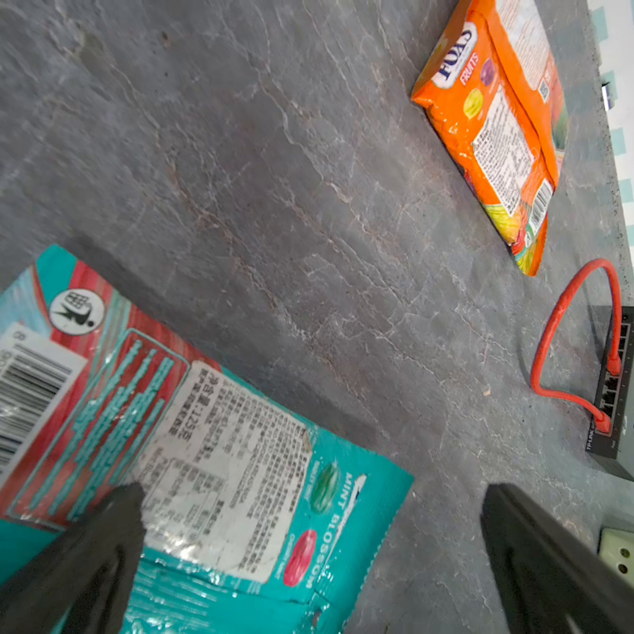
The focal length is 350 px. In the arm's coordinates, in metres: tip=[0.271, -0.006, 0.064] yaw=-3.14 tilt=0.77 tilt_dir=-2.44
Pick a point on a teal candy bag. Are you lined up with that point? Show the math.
Teal candy bag: at (66, 399)
Spot straight below the gripper: (256, 467)
Error right in the image ≈ -0.053 m
Error up in the image ≈ 0.029 m
Image right, in the arm's axes = (cos(yaw), sin(yaw)) = (cos(-3.14), sin(-3.14)) = (-1.000, -0.002)
Image up, in the arm's axes = (-sin(yaw), cos(yaw)) = (0.002, -1.000)
Move = error right × image right + error up × image up = -0.053 × (-1.000, -0.002) + 0.029 × (0.002, -1.000) = (0.053, -0.029) m
New position = tip + move = (0.271, -0.006) + (0.053, -0.029) = (0.324, -0.035) m
Distance to move = √(0.053² + (-0.029)²) = 0.060 m
Lined up (within 0.02 m)? 0.060 ≥ 0.02, so no
